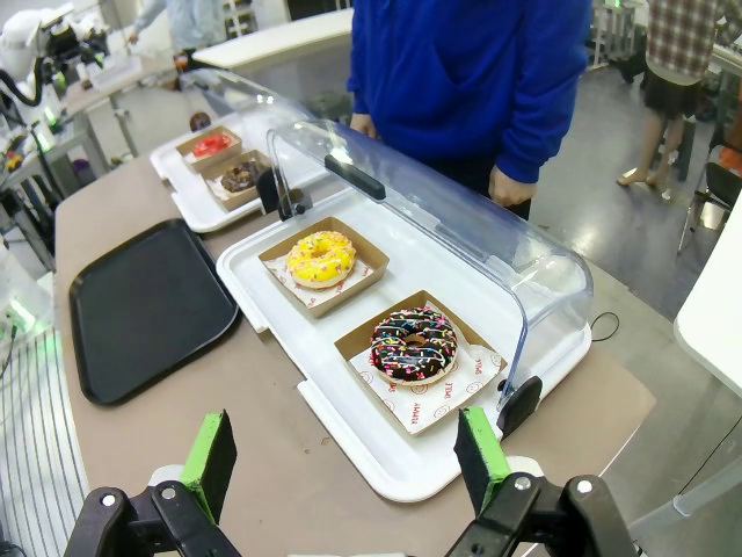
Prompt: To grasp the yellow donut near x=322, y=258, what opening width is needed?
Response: Roughly 0.090 meters.

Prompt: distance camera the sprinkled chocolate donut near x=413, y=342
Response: Roughly 0.441 meters.

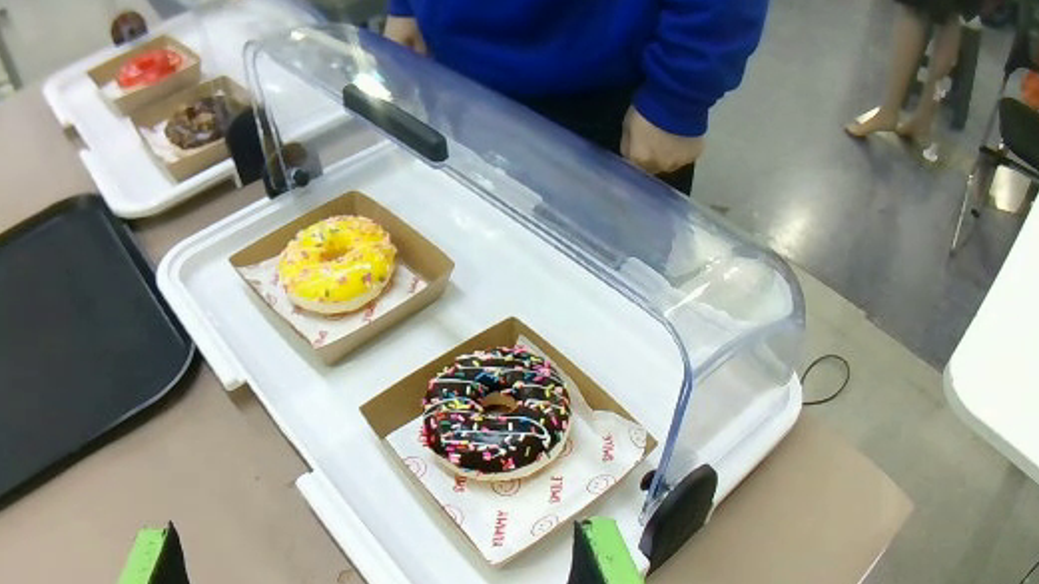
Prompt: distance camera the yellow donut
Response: Roughly 0.555 meters.

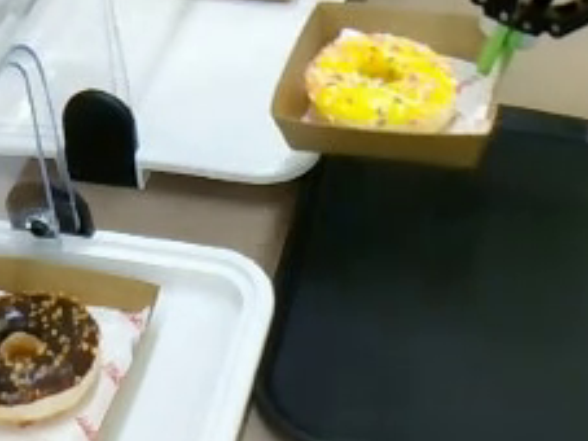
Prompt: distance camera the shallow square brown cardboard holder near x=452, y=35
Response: Roughly 0.624 meters.

